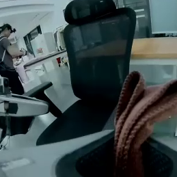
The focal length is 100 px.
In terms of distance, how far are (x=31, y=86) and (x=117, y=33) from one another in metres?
3.16

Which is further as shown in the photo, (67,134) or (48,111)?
(67,134)

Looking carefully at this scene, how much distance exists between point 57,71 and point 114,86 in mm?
3509

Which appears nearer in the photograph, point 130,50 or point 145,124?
point 145,124

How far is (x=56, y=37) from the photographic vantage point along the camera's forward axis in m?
3.65

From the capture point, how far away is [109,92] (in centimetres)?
62.2

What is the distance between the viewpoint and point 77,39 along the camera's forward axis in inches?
25.73

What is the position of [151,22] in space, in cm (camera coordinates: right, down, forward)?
(159.3, -183.7, 210.2)

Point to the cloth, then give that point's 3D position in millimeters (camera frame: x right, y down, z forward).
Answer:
(140,108), at (37, 16, 69)

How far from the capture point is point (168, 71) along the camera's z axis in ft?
5.16

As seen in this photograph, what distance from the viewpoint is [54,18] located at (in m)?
3.86

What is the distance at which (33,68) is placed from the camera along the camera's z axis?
1.48 meters

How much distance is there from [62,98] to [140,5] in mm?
2985

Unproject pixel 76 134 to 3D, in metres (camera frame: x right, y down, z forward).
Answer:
(-0.070, 0.239, 0.552)

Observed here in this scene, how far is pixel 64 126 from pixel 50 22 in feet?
15.90

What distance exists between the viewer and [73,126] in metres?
0.61

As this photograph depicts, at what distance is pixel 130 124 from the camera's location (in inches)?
2.74

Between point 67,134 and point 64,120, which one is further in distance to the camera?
point 64,120
